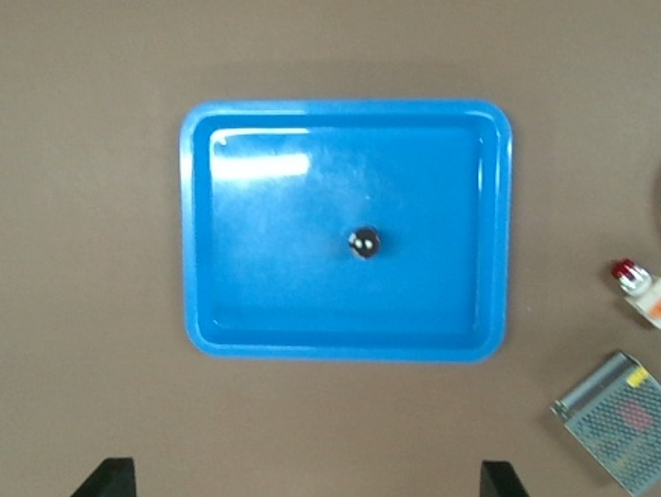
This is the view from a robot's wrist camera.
Input: Say the depth of the spot at pixel [298, 40].
Options: 1090 mm | 615 mm
Output: 615 mm
Input: I want to know how far the spot at pixel [642, 287] is from the camera.
Options: 382 mm | 582 mm
Output: 582 mm
Input: I'd like the distance from the camera to the spot at pixel [375, 11].
Options: 378 mm | 606 mm
Output: 606 mm
